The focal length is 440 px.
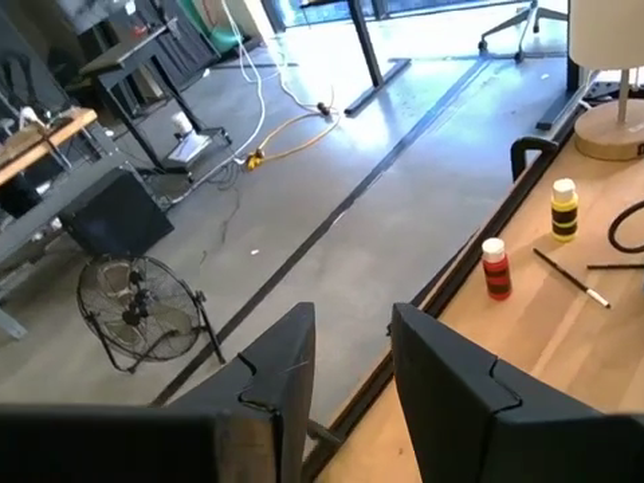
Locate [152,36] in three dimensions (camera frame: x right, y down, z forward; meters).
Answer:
(-1.096, -1.320, 2.769)

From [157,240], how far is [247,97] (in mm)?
1898

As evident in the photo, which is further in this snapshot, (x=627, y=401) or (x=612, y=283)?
(x=612, y=283)

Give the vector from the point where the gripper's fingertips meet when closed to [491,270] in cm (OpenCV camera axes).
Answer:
(22.5, 2.0, 49.1)

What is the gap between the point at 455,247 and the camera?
187.8 centimetres

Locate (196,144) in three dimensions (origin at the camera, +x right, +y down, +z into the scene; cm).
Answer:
(-97.0, -75.0, 332.9)

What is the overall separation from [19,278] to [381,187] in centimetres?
228.1

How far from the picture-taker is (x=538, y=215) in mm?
726

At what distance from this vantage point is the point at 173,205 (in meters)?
3.063

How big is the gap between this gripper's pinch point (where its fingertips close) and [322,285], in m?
1.888

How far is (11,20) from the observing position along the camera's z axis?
354.2 cm

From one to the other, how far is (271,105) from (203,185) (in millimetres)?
1074

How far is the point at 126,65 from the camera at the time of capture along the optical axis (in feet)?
8.998

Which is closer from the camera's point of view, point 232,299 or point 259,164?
point 232,299

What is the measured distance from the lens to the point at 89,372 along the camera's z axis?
212.3cm

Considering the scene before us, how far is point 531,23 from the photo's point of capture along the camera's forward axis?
289.0 cm

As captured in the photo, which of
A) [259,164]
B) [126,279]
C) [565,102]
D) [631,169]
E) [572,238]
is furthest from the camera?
[259,164]

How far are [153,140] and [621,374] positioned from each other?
12.583 feet

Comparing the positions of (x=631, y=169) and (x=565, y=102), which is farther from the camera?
(x=565, y=102)

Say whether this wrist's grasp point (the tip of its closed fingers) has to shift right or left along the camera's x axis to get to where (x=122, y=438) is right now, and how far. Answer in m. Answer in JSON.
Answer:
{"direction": "left", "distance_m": 0.023}

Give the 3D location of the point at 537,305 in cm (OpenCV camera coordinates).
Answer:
(30.1, 8.9, 61.1)

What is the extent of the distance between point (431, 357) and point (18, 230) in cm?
296.4

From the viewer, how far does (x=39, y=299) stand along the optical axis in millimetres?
2818

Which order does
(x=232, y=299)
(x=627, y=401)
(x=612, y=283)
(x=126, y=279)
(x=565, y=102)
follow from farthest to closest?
1. (x=565, y=102)
2. (x=232, y=299)
3. (x=126, y=279)
4. (x=612, y=283)
5. (x=627, y=401)

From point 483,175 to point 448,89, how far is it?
0.973 meters

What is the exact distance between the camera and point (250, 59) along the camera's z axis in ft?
15.839

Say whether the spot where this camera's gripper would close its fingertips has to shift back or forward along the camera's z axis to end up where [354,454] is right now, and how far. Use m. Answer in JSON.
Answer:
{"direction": "forward", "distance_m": 0.441}
